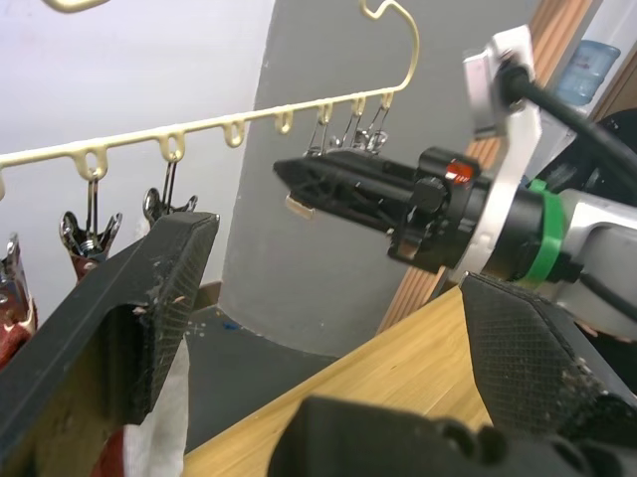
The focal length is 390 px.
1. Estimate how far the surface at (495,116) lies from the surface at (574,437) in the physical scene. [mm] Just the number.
149
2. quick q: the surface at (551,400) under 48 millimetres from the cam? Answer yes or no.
No
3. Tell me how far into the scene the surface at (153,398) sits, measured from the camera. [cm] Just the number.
7.3
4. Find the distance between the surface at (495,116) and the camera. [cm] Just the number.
17.7
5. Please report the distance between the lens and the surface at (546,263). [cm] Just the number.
18.6
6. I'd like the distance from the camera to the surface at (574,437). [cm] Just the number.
6.4
